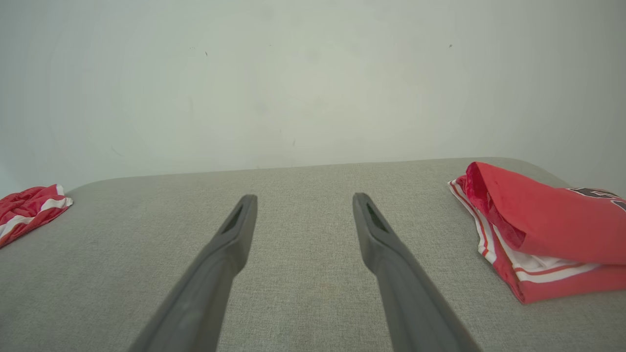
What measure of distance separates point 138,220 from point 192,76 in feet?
1.40

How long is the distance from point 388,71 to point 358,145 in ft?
0.62

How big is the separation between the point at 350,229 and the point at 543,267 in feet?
0.64

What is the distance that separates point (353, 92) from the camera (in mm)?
590

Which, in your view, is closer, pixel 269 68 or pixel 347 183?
pixel 347 183

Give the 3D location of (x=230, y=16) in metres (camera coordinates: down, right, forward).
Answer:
(-0.408, -0.193, 0.540)

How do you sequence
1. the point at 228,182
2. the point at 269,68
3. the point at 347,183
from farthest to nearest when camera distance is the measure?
the point at 269,68 > the point at 228,182 > the point at 347,183

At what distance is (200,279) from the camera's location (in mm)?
71

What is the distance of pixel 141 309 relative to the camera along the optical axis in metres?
0.24

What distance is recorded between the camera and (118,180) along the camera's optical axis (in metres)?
0.57

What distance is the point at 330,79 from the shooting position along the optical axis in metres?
0.58

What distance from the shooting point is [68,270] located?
0.29 metres

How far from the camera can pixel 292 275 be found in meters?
0.25

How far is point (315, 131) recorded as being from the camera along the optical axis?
2.126 ft

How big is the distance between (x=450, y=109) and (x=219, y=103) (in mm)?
594

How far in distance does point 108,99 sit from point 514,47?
104.5 cm

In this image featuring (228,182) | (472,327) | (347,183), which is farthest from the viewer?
(228,182)

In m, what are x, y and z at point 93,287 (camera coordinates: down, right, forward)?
(0.110, -0.256, 0.265)

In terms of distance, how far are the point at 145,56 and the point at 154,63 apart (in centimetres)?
2.6

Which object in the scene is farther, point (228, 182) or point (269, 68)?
point (269, 68)

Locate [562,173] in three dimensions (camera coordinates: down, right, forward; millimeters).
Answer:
(-55, 681, 627)

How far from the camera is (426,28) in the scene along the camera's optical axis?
20.13 inches
